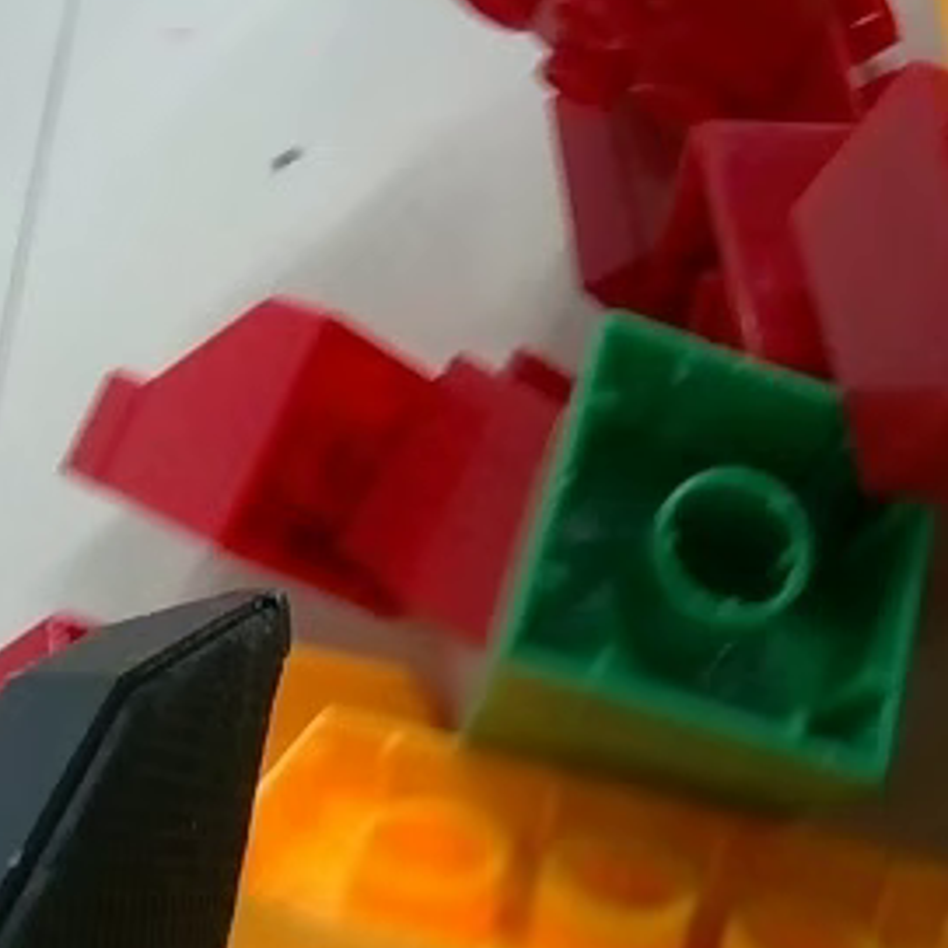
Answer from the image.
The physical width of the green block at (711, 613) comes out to 3.0 cm.
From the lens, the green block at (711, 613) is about 10.2 cm away.
